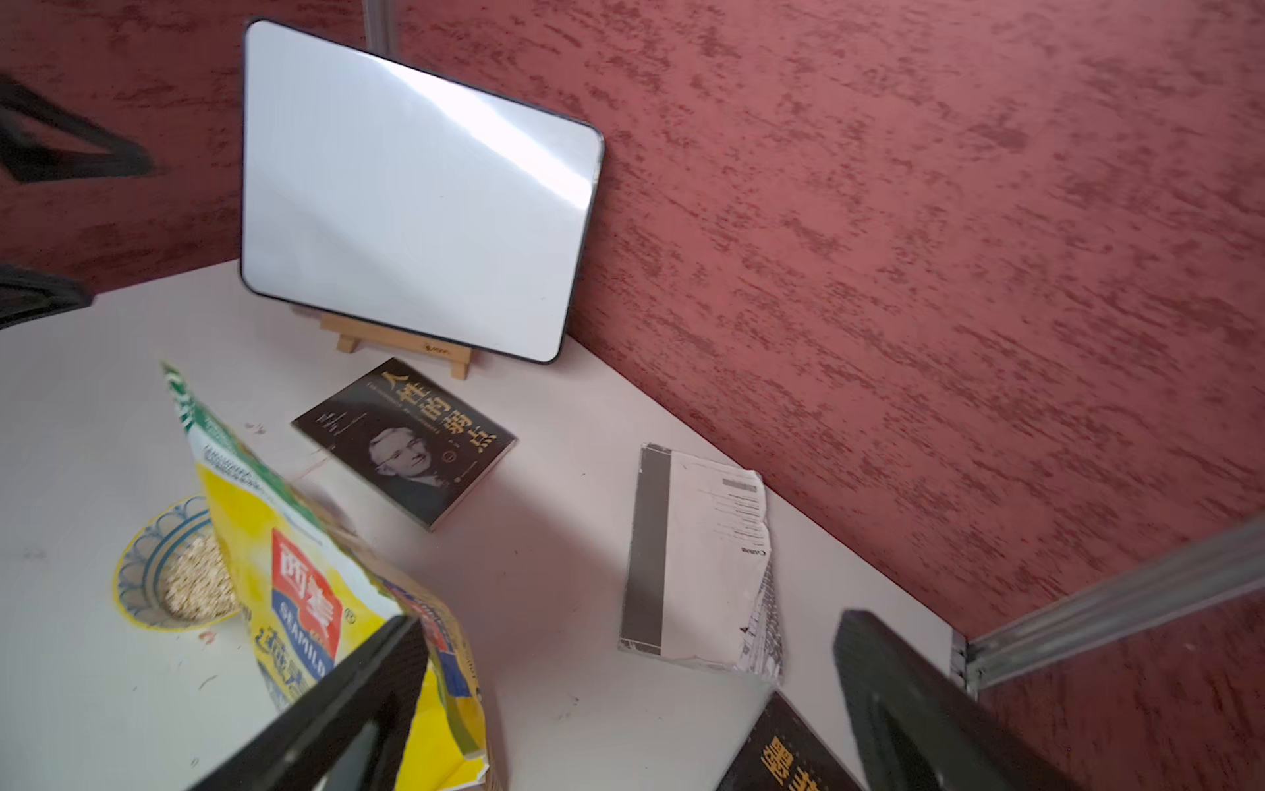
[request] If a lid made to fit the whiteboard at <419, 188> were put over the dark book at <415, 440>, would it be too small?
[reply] no
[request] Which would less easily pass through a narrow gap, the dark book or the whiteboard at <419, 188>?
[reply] the whiteboard
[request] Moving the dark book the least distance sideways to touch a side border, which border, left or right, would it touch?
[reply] left
